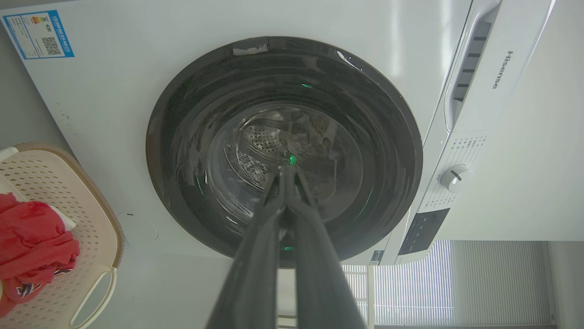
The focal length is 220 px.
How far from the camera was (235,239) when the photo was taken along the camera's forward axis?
51.8cm

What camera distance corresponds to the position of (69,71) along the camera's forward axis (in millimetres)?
369

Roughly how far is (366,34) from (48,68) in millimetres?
538

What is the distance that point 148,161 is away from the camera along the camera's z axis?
0.410m

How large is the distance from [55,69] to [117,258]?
0.377 m

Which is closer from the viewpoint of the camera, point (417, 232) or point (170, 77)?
point (170, 77)

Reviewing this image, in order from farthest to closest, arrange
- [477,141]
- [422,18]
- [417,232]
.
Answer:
[417,232] > [477,141] > [422,18]

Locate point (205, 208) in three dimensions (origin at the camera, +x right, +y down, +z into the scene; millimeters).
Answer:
(-185, 109, 483)

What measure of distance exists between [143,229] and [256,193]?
33.6 cm

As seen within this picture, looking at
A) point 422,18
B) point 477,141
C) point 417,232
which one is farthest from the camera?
point 417,232

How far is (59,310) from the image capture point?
0.361m

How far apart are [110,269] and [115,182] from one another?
18.9cm

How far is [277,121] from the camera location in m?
0.426

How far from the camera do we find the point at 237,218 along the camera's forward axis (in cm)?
51.3

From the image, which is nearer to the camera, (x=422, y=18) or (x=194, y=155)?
(x=422, y=18)

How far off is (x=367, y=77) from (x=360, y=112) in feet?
0.186

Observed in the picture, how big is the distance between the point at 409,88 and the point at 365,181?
181 millimetres

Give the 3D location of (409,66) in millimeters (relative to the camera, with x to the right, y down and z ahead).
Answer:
(177, -136, 327)

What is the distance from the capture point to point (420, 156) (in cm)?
37.1

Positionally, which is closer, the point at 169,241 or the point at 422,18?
the point at 422,18

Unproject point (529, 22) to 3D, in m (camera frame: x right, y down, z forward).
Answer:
(0.345, -0.195, 0.293)

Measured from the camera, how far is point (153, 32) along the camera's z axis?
327 mm

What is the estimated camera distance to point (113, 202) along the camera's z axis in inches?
21.46
